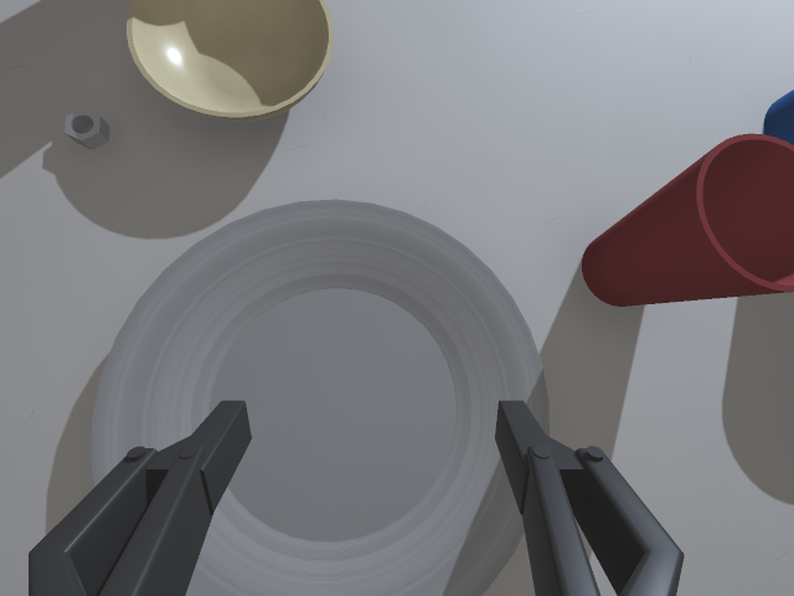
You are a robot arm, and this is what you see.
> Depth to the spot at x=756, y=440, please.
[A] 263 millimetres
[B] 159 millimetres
A
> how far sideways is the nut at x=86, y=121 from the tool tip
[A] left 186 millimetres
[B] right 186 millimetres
A
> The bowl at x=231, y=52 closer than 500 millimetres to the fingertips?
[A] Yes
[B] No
A
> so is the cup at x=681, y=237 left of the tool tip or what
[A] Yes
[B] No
B
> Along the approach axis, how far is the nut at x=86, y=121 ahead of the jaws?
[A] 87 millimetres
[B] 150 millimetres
B
